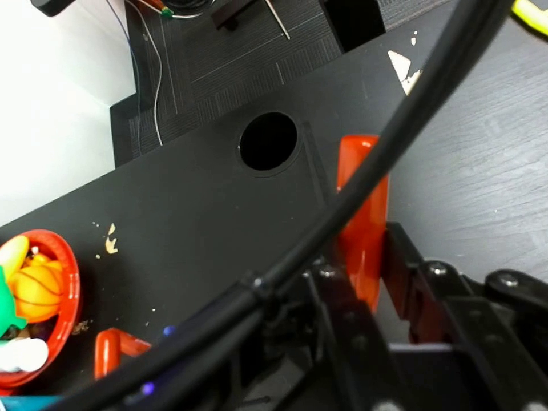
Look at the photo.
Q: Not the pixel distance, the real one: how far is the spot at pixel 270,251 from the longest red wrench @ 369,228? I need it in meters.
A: 0.284
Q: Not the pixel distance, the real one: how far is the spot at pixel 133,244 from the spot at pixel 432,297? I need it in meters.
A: 0.457
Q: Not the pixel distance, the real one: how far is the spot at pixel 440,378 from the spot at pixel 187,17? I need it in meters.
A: 1.773
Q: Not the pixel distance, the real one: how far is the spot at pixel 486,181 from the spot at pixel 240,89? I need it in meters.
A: 1.179
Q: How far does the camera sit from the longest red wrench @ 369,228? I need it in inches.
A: 6.2
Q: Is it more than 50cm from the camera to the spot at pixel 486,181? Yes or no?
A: no
